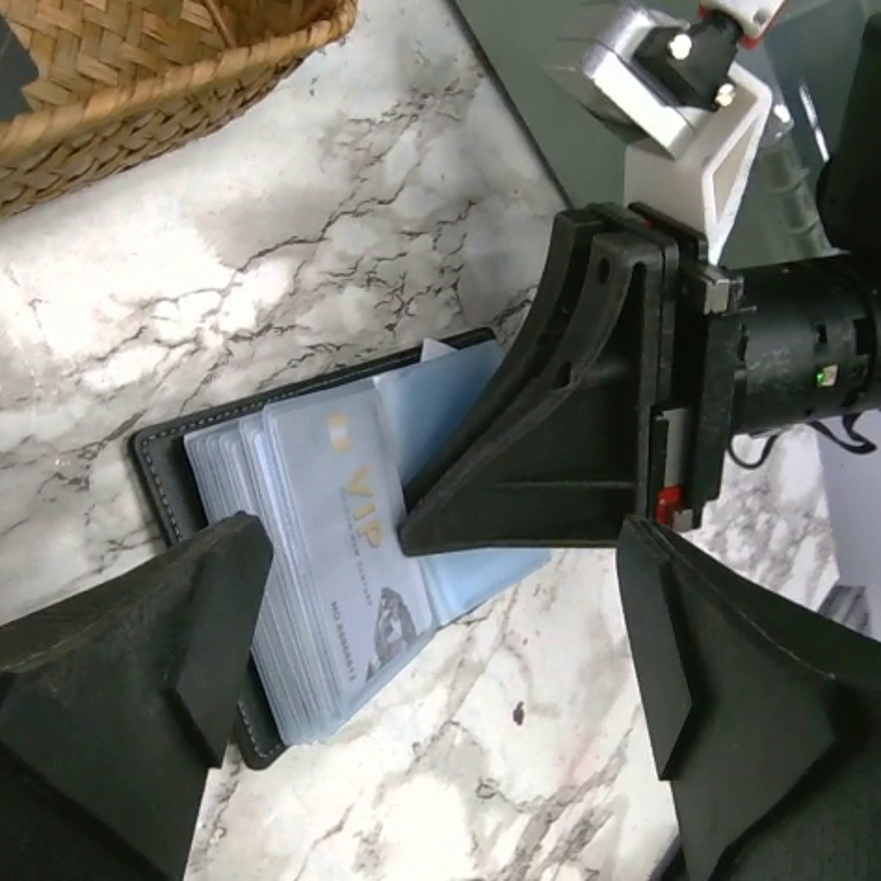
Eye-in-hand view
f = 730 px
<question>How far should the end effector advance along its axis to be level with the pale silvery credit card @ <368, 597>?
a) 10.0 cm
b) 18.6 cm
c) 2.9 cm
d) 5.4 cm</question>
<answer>c</answer>
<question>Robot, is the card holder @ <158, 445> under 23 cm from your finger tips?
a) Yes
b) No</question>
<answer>a</answer>
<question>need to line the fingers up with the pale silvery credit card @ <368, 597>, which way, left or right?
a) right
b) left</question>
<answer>b</answer>
